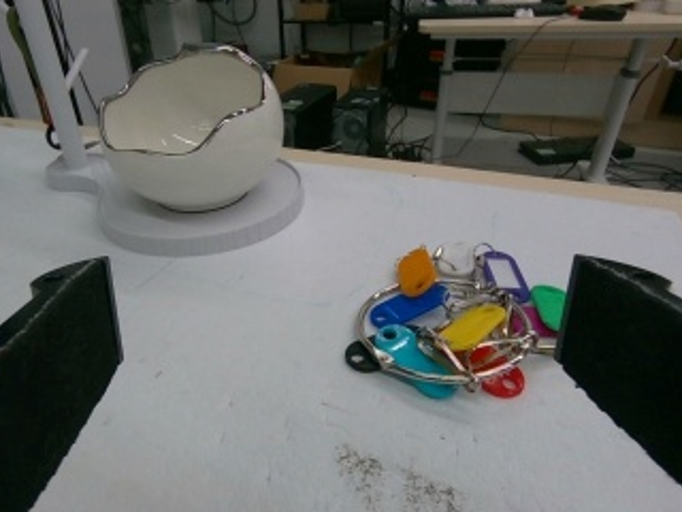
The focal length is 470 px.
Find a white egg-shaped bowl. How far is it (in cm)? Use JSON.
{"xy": [192, 124], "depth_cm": 38.7}
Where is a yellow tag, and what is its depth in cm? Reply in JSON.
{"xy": [480, 321], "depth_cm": 22.9}
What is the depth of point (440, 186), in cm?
39.5
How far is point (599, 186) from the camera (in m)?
0.43
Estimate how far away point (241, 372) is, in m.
0.23
